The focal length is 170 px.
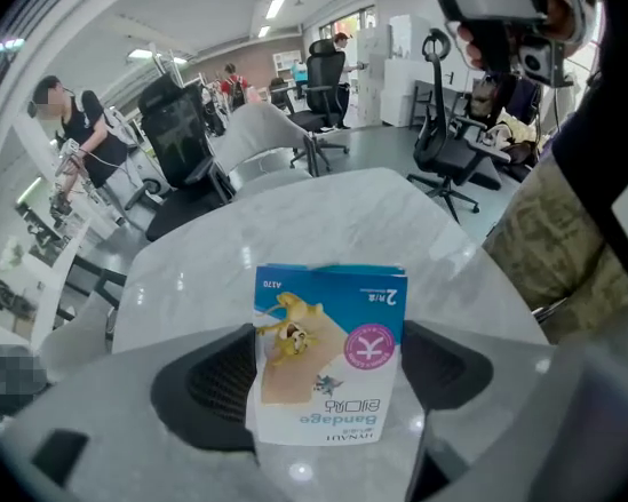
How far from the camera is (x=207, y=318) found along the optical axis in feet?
0.725

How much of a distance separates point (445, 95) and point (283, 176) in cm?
97.8

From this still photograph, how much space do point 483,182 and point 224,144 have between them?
1.485 metres

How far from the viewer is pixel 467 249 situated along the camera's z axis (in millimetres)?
209

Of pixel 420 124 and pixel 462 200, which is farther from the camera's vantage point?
pixel 420 124

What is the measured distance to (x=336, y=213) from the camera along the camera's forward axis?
28.8 cm

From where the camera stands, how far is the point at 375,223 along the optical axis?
26.3 cm

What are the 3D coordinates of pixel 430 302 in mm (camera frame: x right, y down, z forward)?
(143, 67, 184)

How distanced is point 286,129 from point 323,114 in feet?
2.743

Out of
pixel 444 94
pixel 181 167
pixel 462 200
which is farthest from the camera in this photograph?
pixel 462 200

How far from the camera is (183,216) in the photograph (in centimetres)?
83.4

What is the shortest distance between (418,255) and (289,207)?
0.762ft

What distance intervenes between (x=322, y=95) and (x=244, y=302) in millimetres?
1626

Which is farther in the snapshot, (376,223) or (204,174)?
(204,174)

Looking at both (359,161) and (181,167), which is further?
(359,161)

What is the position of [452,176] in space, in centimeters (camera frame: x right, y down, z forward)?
(83.9, -44.8, 80.7)

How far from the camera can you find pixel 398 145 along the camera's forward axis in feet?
6.001

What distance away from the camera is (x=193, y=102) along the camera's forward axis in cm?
65.8

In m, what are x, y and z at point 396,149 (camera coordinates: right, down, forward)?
(1.005, -1.261, 1.786)

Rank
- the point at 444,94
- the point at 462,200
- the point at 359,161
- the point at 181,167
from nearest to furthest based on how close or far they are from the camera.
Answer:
the point at 444,94
the point at 181,167
the point at 462,200
the point at 359,161

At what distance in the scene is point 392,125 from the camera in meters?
2.284

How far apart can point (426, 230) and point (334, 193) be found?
0.582 feet

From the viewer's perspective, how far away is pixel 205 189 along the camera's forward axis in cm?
91.8
